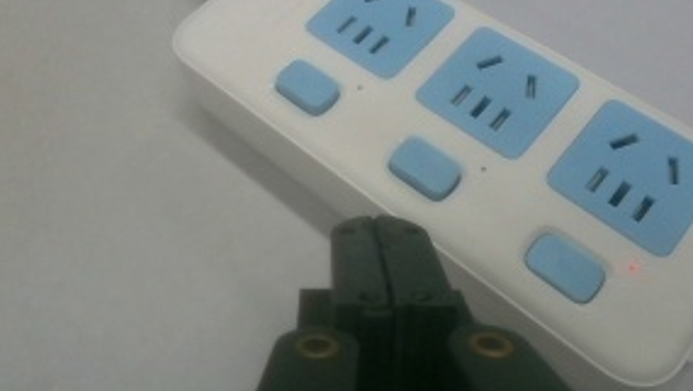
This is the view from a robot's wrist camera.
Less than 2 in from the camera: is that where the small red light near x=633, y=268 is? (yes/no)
no
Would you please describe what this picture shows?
A black gripper is in front of a white power strip with blue sockets and blue switches, on a plain light grey surface.
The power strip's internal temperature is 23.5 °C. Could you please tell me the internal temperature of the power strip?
The power strip's internal temperature is 23.5 °C.
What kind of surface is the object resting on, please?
A plain, light grey surface
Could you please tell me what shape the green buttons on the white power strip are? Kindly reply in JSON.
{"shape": "rounded rectangle", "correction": "The buttons are blue, not green."}
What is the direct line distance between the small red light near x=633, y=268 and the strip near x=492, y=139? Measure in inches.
about 1.8 in
